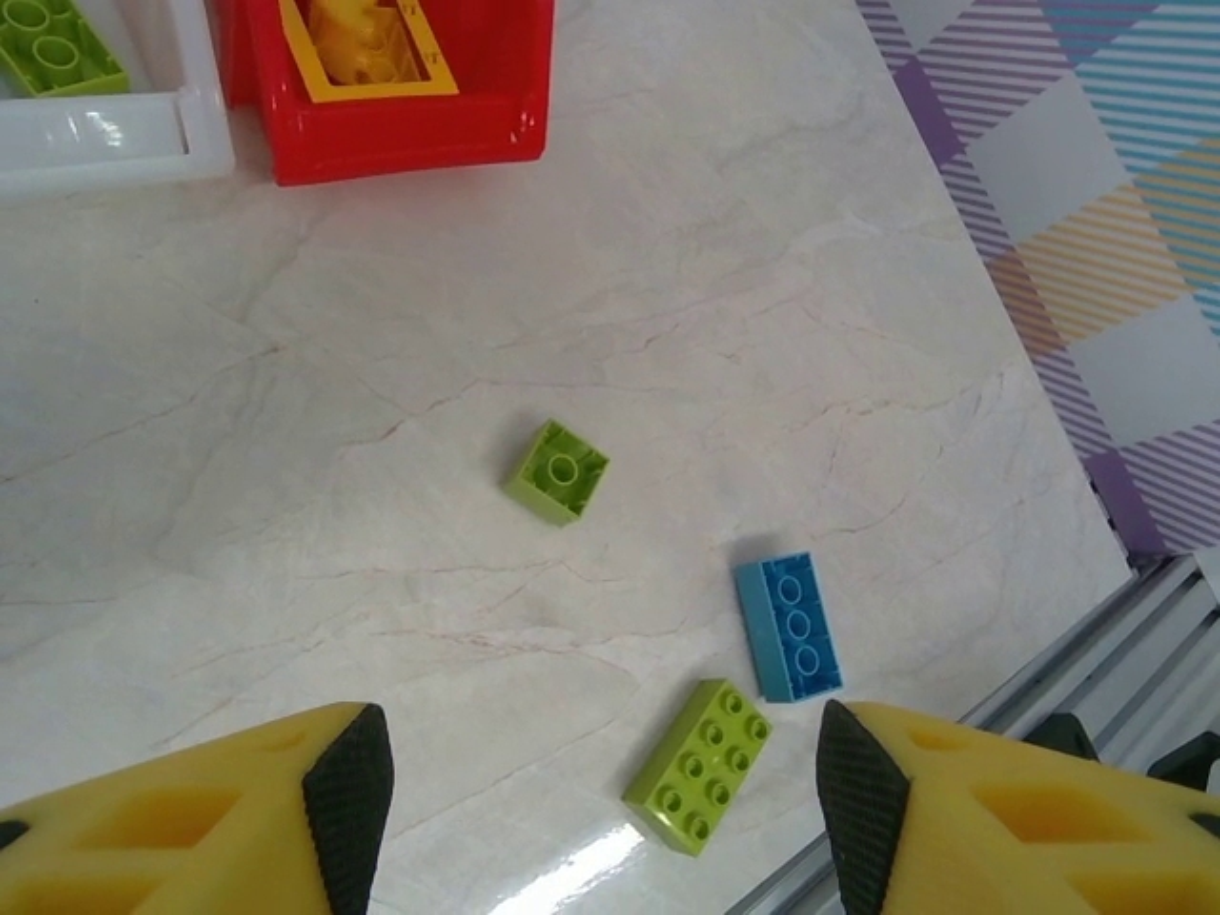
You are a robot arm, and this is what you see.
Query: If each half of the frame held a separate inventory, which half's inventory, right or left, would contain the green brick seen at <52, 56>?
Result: left
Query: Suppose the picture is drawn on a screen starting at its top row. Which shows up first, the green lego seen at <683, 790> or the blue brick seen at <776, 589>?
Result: the blue brick
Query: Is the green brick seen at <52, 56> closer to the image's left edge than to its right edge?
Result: yes
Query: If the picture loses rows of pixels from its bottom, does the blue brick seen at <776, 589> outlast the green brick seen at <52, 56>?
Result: no
